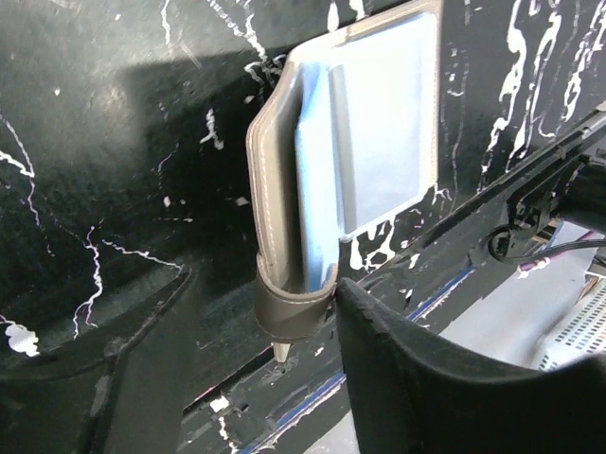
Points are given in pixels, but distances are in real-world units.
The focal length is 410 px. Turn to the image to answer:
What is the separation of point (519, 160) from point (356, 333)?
29.2 centimetres

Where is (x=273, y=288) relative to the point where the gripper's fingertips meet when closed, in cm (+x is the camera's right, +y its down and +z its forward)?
(0.4, 0.2, -0.7)

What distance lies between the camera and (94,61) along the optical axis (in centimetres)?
11.8

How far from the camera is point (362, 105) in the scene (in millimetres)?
183

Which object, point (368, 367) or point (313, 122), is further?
point (313, 122)

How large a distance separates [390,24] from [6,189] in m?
0.166

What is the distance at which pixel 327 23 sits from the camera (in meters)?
0.168

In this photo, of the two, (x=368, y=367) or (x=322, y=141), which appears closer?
(x=368, y=367)

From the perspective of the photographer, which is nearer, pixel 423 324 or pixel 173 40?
pixel 173 40

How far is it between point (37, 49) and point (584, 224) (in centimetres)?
45.3

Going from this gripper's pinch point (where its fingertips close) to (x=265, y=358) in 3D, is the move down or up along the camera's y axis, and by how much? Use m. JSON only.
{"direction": "down", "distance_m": 0.059}

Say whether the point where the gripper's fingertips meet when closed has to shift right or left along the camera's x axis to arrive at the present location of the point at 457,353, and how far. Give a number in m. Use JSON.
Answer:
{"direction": "right", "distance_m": 0.044}

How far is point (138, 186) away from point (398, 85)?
0.125 metres

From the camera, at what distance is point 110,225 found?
14.2cm

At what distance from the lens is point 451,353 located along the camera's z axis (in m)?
0.079

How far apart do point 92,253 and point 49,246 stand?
0.047 ft

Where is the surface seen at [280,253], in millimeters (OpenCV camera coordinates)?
(-8, 10, 146)

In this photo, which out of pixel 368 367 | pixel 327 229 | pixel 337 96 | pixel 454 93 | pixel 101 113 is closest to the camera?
pixel 368 367

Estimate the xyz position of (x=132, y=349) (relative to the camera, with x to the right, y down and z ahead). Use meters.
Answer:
(-0.034, 0.024, 0.078)

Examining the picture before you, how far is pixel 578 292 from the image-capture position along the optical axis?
73.0 centimetres

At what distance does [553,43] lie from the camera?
29.8 cm

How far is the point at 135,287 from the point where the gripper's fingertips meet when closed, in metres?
0.054

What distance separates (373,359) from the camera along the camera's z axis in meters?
0.096

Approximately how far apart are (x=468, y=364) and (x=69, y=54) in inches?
5.00

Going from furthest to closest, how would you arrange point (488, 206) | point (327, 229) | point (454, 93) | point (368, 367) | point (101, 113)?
point (488, 206) → point (454, 93) → point (327, 229) → point (101, 113) → point (368, 367)

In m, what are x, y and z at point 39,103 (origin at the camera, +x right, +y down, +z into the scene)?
(-0.077, -0.036, 0.112)

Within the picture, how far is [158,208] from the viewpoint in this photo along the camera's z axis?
5.95 inches
